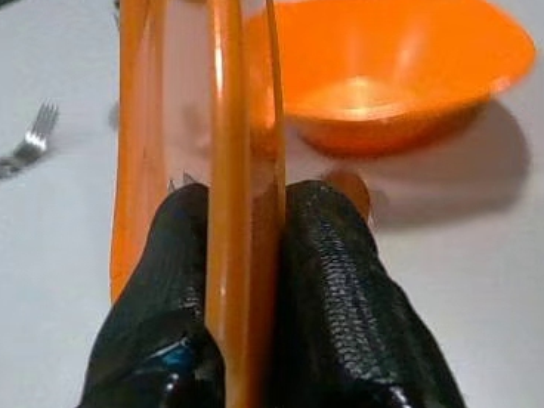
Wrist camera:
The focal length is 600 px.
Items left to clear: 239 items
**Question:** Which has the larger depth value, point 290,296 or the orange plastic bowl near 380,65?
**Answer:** the orange plastic bowl near 380,65

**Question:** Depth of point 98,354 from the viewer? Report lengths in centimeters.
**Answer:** 6 cm

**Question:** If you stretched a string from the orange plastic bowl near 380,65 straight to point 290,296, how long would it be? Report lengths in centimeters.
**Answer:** 35 cm

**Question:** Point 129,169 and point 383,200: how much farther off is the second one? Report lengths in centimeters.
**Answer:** 12 cm

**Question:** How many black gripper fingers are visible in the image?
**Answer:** There are two black gripper fingers visible.

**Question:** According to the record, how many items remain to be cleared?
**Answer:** There are 239 items left to clear.

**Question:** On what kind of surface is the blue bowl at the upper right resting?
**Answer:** The bowl at the upper right is orange rather than blue, and it is resting on a pale, whitish surface.

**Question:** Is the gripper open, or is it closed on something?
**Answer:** Closed on an orange object.

